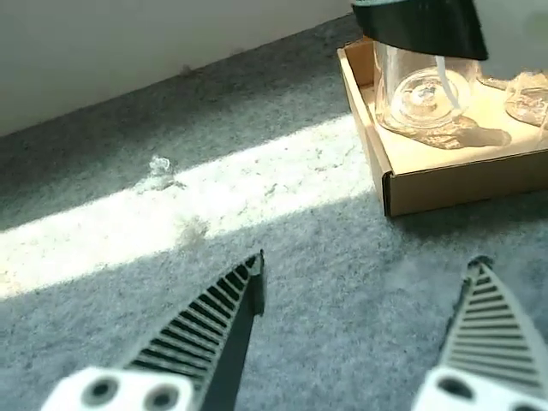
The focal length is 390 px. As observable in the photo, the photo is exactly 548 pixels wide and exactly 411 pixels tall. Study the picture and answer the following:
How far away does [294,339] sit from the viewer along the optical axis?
216mm

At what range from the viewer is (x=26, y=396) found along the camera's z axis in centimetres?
23.4

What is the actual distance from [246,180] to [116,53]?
231 mm

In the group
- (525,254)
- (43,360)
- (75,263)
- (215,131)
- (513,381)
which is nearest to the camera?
(513,381)

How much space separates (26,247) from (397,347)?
0.973 feet

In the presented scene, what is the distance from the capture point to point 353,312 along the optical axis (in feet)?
0.712

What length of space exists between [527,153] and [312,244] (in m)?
0.131

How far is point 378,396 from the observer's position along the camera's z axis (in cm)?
18.7

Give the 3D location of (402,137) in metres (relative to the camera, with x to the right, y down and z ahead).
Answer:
(0.096, -0.051, 0.290)

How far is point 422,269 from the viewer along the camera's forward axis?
0.729 ft

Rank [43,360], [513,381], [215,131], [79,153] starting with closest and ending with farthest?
[513,381], [43,360], [215,131], [79,153]

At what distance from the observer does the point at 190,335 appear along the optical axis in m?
0.095

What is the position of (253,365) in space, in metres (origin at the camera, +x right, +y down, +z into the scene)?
(-0.011, 0.087, 0.212)

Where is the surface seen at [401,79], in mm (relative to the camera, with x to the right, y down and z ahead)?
(91, -91, 278)

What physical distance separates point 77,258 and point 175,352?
0.805 ft

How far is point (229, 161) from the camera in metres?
0.326

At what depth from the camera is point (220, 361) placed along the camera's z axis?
0.089 metres

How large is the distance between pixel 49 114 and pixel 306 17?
1.026ft

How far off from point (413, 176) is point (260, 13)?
0.289 meters

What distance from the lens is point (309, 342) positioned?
0.212 meters

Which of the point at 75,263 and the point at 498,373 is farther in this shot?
the point at 75,263

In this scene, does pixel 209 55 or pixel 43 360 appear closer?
pixel 43 360

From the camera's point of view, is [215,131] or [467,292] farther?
[215,131]
